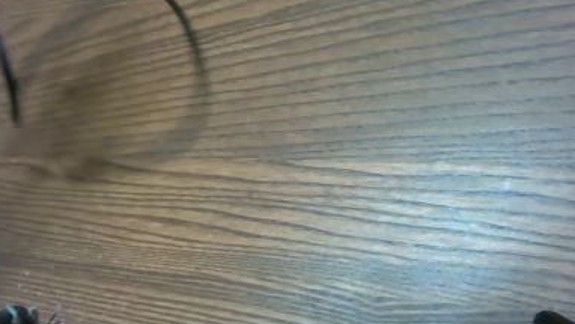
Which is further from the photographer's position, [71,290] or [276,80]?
[71,290]

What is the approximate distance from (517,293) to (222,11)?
250mm

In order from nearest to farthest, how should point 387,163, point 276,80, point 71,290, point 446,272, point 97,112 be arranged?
point 446,272, point 387,163, point 276,80, point 71,290, point 97,112

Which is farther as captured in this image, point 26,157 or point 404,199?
point 26,157

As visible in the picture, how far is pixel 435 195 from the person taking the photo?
259 millimetres

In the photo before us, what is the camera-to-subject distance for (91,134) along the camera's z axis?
35.5cm

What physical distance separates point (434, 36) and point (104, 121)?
23.3cm

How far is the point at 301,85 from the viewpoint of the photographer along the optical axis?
0.30 metres

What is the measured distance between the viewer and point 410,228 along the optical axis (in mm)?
260

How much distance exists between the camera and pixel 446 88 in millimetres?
268

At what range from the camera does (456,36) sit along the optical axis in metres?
0.27

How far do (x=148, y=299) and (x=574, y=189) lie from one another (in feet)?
0.82

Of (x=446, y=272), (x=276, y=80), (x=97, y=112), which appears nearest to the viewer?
(x=446, y=272)

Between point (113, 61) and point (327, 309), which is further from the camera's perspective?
point (113, 61)

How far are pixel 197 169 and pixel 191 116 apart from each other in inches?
1.46

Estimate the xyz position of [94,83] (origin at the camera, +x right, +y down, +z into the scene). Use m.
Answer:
(-0.144, -0.059, 0.364)

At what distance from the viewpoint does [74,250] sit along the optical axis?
33.9 centimetres

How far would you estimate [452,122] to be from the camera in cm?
26.3

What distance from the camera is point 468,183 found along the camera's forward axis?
0.25 m

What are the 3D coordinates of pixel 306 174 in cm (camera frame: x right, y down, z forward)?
(1.1, 0.7, 28.8)

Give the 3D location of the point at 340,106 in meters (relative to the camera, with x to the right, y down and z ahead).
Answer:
(0.032, -0.033, 0.289)

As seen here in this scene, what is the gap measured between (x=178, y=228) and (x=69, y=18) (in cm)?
20.3

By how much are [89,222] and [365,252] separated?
19.4cm
